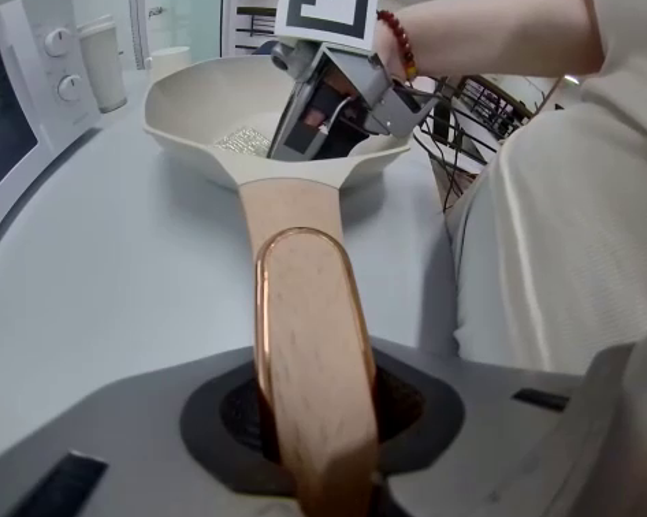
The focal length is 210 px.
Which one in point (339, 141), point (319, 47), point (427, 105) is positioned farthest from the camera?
point (339, 141)

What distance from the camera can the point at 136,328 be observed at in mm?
129

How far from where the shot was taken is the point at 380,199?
0.259m

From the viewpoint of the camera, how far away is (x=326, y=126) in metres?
0.142

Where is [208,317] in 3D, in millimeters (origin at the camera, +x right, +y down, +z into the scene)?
(-92, 50, 151)

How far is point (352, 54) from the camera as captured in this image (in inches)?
3.74

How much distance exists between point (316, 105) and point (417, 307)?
0.669 feet

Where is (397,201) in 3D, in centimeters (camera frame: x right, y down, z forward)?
(10.0, -7.5, 26.3)

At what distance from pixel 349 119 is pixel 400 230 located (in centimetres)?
13.9

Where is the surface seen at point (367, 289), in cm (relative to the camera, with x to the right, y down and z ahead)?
(4.2, 3.0, 19.5)

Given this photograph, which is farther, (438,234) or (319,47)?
(438,234)

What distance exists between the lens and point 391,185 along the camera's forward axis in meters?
0.278

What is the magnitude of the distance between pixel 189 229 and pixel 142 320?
95mm

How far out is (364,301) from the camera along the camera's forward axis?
0.620 ft

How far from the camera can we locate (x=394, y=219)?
0.247 m

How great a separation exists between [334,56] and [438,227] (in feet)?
0.782

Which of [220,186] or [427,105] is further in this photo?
[220,186]

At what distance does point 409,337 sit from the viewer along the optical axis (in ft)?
0.599

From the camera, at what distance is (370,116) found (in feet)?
0.496

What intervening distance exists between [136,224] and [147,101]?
128 mm

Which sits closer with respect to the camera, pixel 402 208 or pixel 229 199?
pixel 229 199

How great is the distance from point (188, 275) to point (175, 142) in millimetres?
110

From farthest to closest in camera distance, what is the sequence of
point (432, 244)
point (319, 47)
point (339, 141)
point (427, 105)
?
point (432, 244) > point (339, 141) > point (427, 105) > point (319, 47)
